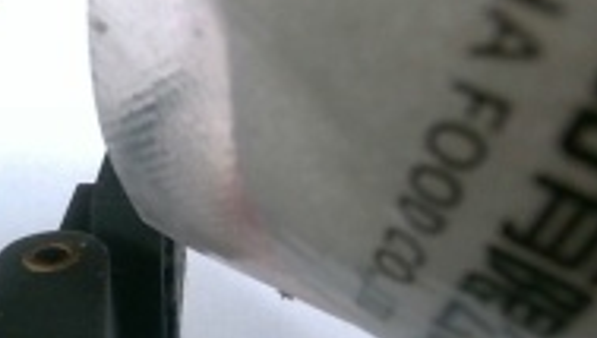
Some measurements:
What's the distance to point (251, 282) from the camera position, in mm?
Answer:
240 millimetres
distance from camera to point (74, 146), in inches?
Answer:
11.4 inches
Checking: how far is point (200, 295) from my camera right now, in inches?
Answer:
9.4 inches
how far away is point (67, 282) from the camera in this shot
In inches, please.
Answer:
3.0 inches
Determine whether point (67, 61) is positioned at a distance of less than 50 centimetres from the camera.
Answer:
yes
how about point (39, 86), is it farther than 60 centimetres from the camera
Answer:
no
